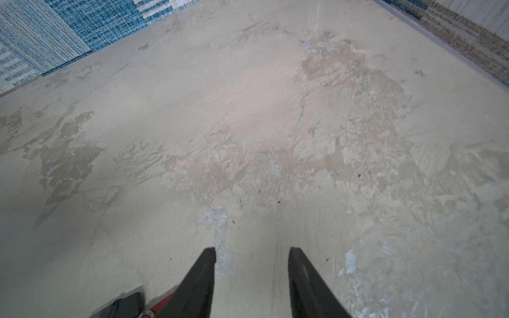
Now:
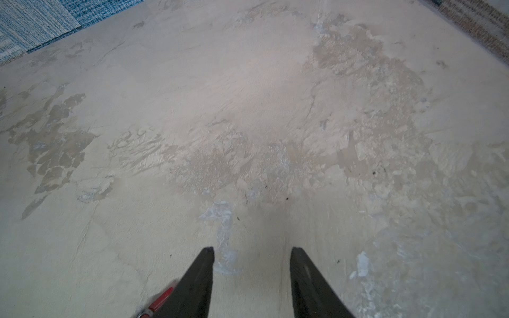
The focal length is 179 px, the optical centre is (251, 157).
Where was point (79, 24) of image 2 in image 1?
[90, 48]
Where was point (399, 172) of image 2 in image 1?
[382, 174]
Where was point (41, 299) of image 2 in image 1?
[49, 303]
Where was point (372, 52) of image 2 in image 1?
[356, 64]
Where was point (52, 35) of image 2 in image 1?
[64, 59]
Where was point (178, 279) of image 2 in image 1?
[179, 281]
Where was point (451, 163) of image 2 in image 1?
[431, 164]
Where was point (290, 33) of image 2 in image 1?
[281, 50]
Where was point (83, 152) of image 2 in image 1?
[90, 164]
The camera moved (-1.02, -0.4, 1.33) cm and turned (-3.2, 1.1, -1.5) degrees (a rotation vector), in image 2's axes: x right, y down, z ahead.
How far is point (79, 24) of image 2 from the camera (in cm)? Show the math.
Match in image 1: (90, 48)
Lens distortion: small, but non-square pixels can throw off triangulation
Depth ≈ 38.0 cm
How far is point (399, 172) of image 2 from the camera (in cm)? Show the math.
Match in image 1: (382, 174)
Lens distortion: small
Corrected for the turn = (382, 174) rotated by (3.2, -1.1, 1.5) degrees = (376, 167)
Disparity in x = 376 - 399 = -23 px
Pixels from centre = 376 - 251 = 125 px
Depth = (focal length · move right - pixels from centre · move ahead) / disparity = (179 · (-1.02) - 125 · 1.33) / (-23) = (-182.58 - 166.25) / (-23) = -348.83 / (-23) = 15.2 cm
